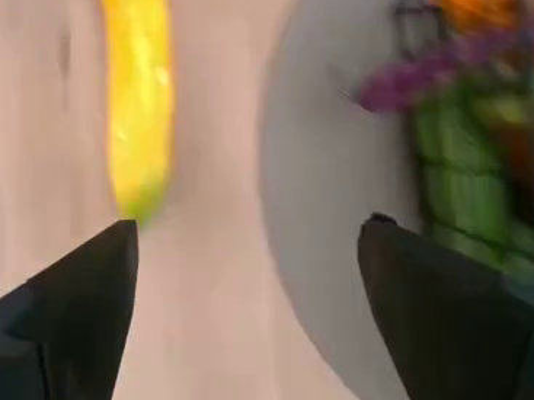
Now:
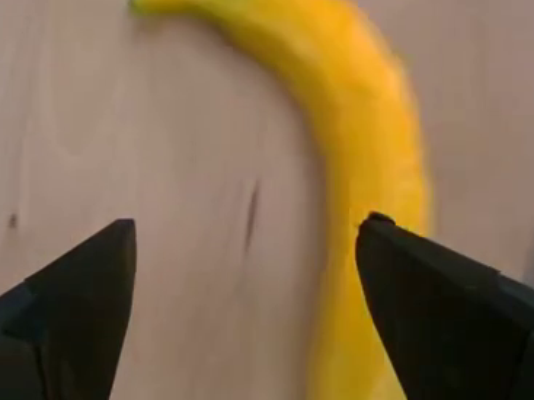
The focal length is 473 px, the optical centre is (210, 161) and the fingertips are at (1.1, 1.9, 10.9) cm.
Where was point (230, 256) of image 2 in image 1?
[54, 91]
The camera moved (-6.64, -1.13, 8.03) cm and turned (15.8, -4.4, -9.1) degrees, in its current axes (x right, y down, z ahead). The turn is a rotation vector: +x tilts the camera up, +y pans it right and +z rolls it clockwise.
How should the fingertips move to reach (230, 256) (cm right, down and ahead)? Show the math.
In image 1: (54, 91)
Lens distortion: small
With the camera's turn undone = (54, 91) rotated by (-15.8, 4.4, 9.1) degrees = (97, 202)
Parallax in x = 97 - 230 = -133 px
Pixels from centre = 97 - 210 = -113 px
Depth = (focal length * move right - pixels from centre * move ahead) / parallax = (473 * (-6.64) - (-113) * 8.03) / (-133) = (-3140.72 - (-907.39)) / (-133) = -2233.33 / (-133) = 16.8 cm
Right of the camera = (x - centre x) * depth / focal length = (230 - 210) * 16.8 / 473 = 0.7 cm
Down from the camera = (y - centre y) * depth / focal length = (256 - 161) * 16.8 / 473 = 3.4 cm
Offset = (right, down, depth) - fingertips = (0.7, 3.4, 16.8) - (1.1, 1.9, 10.9) = (-0.4, 1.5, 5.9) cm
Between the fingers? no
